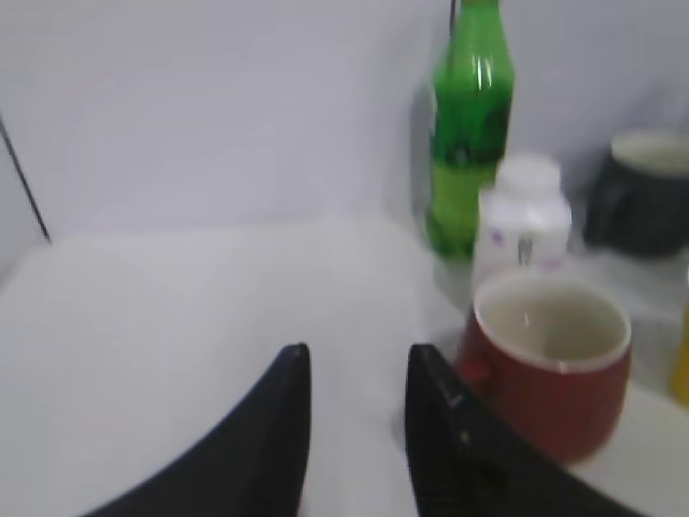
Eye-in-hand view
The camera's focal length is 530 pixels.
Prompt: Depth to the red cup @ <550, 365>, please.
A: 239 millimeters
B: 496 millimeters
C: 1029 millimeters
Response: A: 239 millimeters

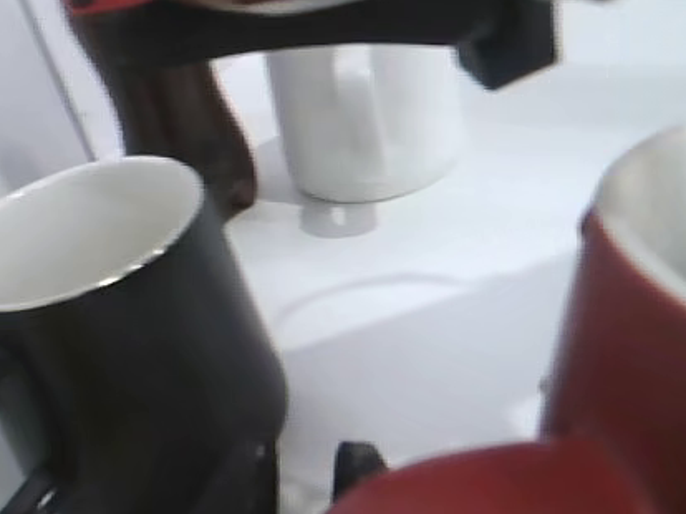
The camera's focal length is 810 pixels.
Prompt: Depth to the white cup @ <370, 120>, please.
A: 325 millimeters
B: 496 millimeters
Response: A: 325 millimeters

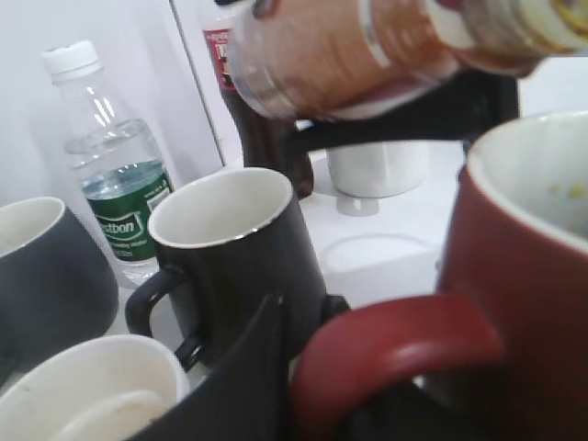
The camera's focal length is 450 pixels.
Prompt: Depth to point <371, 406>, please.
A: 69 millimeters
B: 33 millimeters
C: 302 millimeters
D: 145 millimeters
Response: A: 69 millimeters

